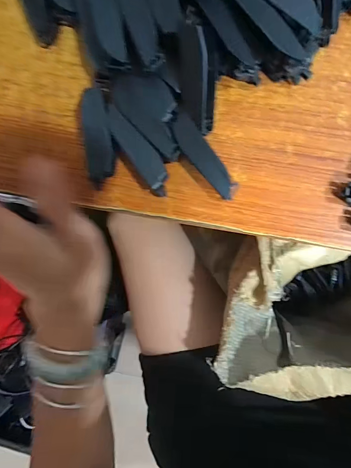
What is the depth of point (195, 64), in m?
0.191
